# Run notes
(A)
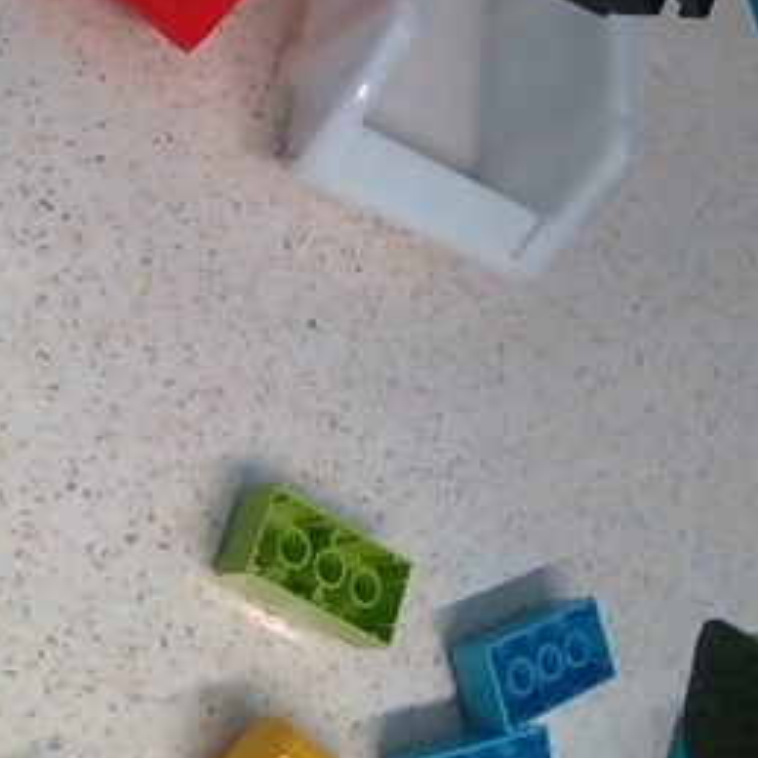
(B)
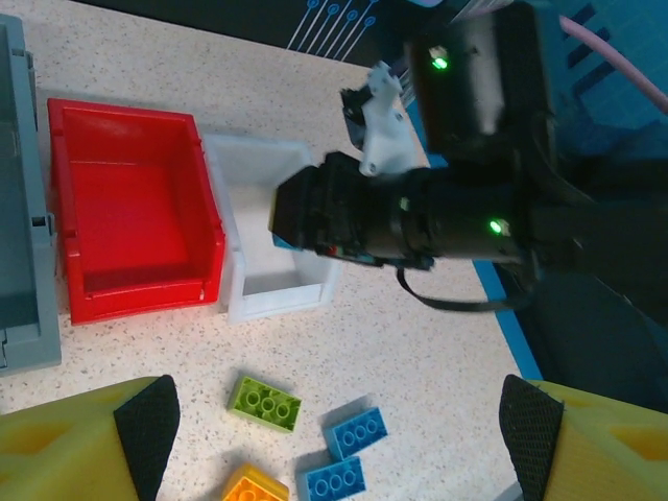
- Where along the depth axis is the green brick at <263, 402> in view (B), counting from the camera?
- about 39 cm
